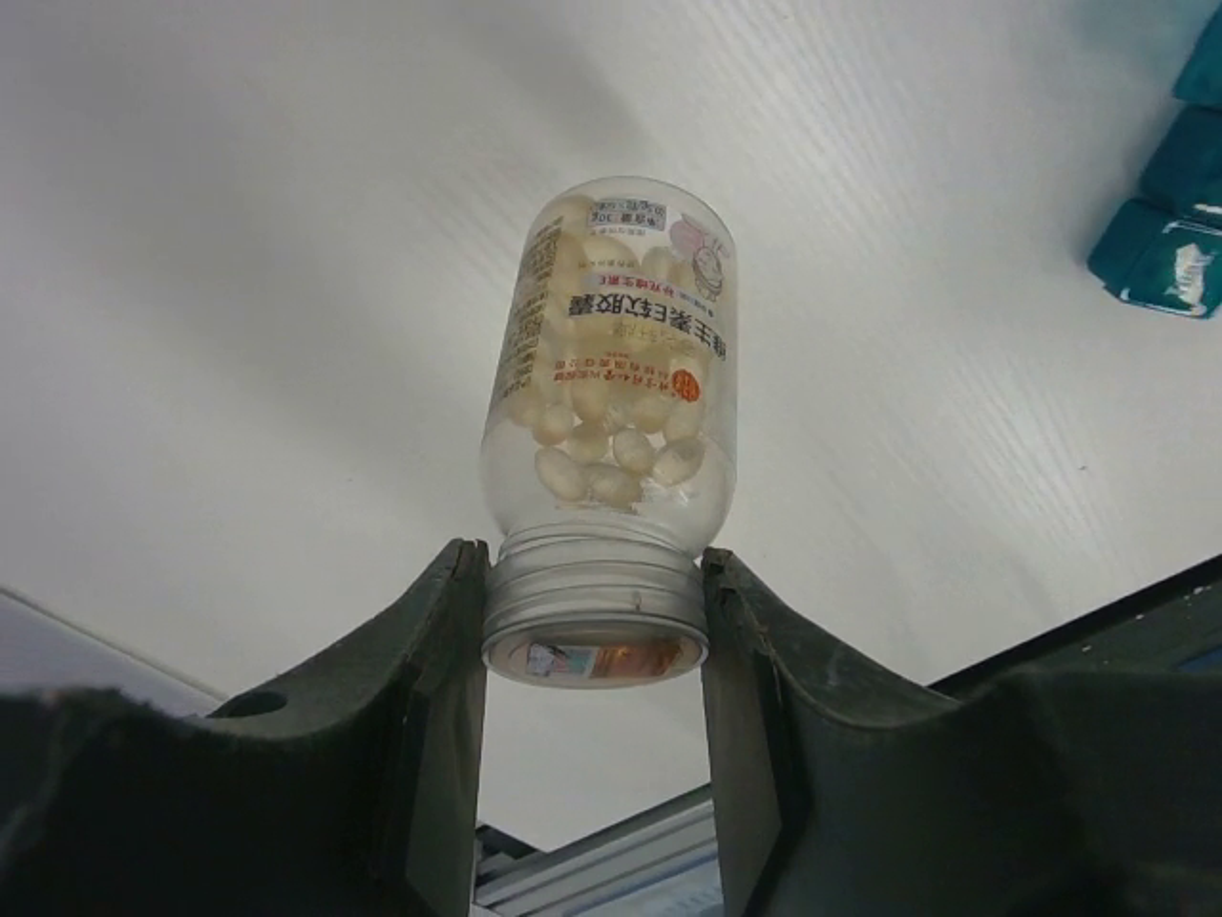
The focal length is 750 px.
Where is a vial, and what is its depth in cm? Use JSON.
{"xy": [608, 434], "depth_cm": 12.8}
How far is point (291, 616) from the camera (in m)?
0.350
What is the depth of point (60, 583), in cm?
33.0
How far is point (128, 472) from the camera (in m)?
0.294
